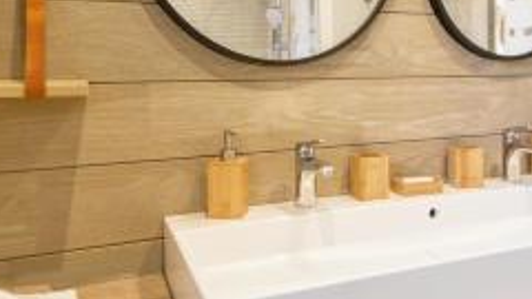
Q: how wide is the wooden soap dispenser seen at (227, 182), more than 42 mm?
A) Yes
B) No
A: A)
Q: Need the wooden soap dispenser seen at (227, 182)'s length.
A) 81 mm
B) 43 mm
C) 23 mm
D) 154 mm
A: D)
